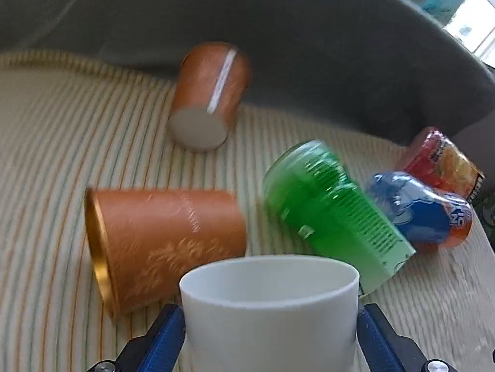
the green bottle-the white plastic cup at (x=270, y=324) closer to camera: The white plastic cup.
the striped cushion or the orange cup at (x=145, y=238) farther away: The striped cushion.
the green bottle physical width: 0.056 m.
measured depth of the grey backrest: 0.332 m.
approx. length of the green bottle: 0.117 m.
